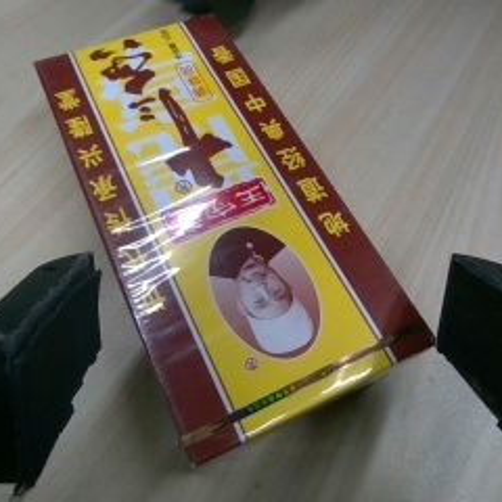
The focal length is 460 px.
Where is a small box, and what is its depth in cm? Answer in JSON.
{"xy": [277, 318], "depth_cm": 10.3}
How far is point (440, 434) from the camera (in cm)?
11.5
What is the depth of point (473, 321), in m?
0.085
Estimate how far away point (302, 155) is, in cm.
12.3
